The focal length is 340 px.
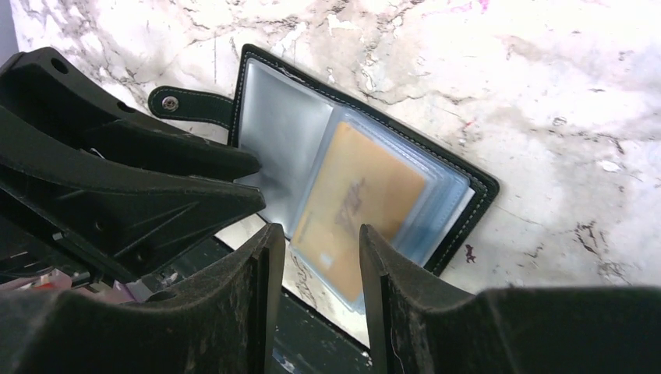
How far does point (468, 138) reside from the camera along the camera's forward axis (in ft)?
0.48

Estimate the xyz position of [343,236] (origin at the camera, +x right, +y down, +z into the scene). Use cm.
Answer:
(0.6, 2.7, 18.8)

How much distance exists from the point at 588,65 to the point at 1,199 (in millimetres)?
233

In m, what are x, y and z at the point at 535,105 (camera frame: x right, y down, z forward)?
(0.078, -0.032, 0.129)

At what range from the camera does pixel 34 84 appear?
154mm

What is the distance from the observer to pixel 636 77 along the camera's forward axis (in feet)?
0.36

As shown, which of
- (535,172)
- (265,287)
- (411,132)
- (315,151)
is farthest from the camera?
(315,151)

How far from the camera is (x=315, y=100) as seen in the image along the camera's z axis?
183 millimetres

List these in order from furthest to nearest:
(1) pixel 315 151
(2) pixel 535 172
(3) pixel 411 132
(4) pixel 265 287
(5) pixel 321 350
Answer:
(5) pixel 321 350, (1) pixel 315 151, (3) pixel 411 132, (2) pixel 535 172, (4) pixel 265 287

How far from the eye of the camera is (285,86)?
19.2 cm

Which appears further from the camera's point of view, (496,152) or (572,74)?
(496,152)

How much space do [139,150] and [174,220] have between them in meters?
0.04

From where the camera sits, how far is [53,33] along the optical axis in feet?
1.19

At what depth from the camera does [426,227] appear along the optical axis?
15.9 cm

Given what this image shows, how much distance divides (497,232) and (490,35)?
8.2cm

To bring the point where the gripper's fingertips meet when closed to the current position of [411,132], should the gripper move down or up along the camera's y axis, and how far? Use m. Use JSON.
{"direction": "up", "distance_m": 0.045}

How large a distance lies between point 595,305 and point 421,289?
0.05m

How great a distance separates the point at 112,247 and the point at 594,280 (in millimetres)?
216

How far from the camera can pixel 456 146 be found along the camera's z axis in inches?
5.89

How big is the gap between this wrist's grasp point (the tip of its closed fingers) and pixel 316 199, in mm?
49

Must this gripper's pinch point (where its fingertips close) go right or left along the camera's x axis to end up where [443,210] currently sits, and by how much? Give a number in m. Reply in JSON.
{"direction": "right", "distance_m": 0.056}

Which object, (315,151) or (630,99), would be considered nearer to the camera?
(630,99)

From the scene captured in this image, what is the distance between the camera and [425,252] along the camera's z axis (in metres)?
0.16

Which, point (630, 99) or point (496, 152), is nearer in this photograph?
point (630, 99)

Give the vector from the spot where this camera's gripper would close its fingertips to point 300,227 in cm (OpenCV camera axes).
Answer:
(-1.4, 0.5, 5.9)

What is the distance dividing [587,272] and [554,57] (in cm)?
8.4

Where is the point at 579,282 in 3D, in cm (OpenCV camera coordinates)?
(10.0, 3.8, 13.5)
